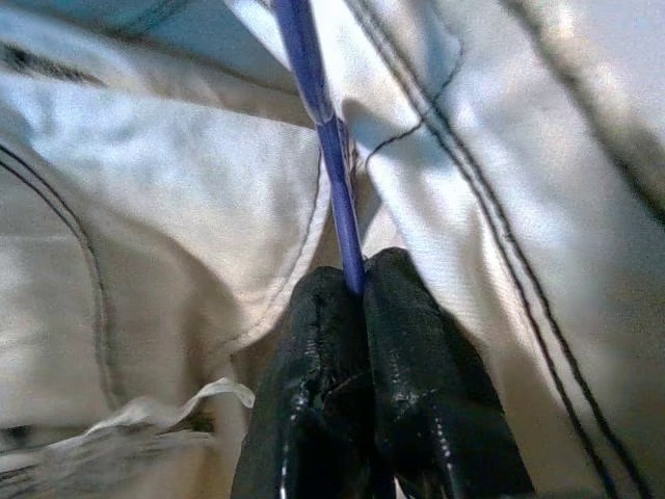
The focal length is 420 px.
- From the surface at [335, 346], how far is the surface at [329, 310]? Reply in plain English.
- About 0.008m.
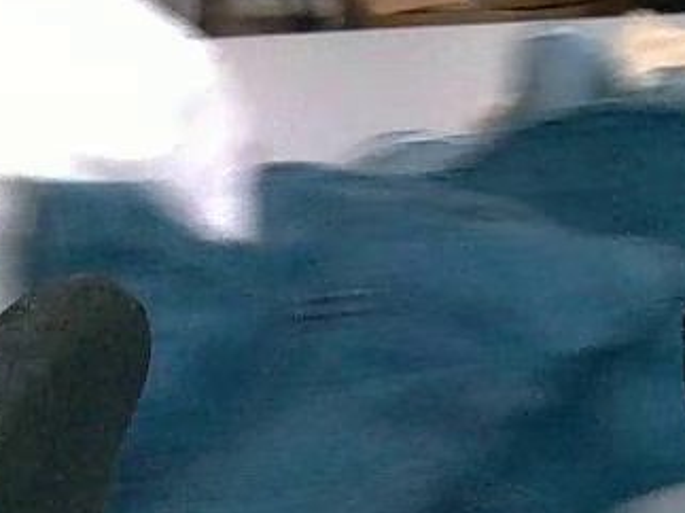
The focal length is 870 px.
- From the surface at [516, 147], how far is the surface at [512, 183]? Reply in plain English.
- About 0.020m.
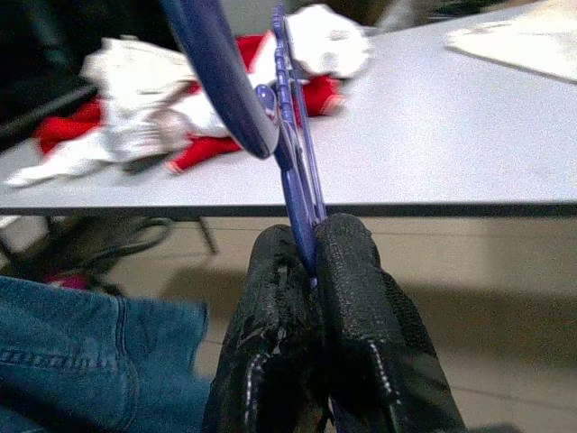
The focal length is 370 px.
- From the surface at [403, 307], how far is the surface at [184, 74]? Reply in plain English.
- About 0.563m.
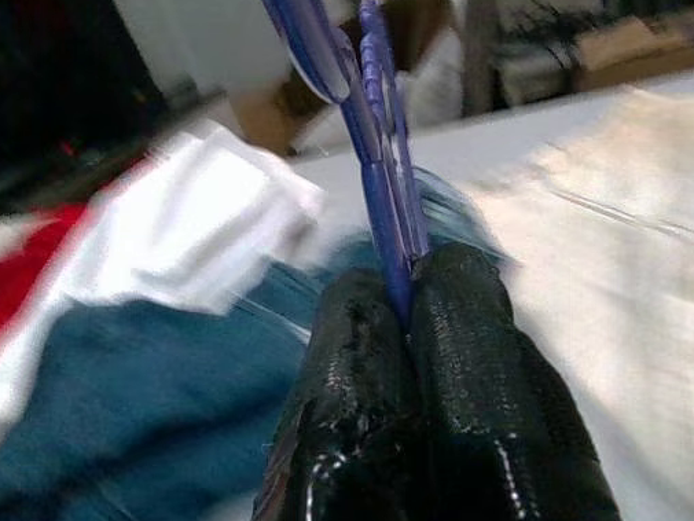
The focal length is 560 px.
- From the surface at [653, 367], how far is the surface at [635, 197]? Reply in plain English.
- About 0.160m.
